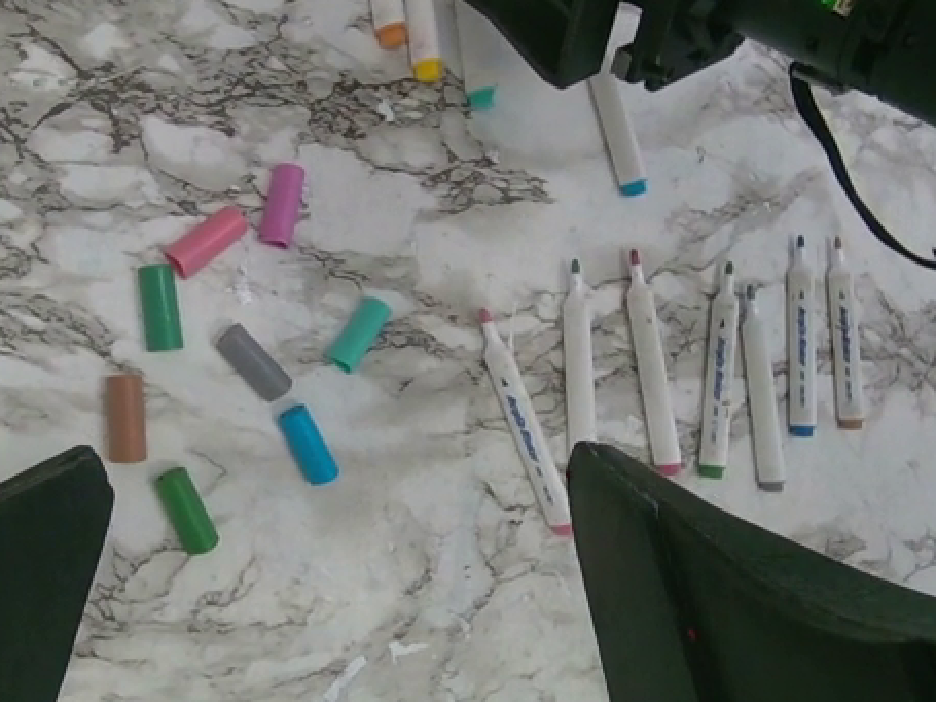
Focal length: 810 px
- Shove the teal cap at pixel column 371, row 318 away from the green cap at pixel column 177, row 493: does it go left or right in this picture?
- right
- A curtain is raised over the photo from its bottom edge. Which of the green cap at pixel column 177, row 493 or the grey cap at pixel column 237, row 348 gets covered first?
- the green cap
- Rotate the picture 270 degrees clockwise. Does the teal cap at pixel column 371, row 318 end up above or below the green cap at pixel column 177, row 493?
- above
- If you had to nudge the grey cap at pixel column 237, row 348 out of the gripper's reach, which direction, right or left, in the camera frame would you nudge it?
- left
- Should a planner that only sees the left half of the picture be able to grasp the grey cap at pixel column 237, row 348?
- yes
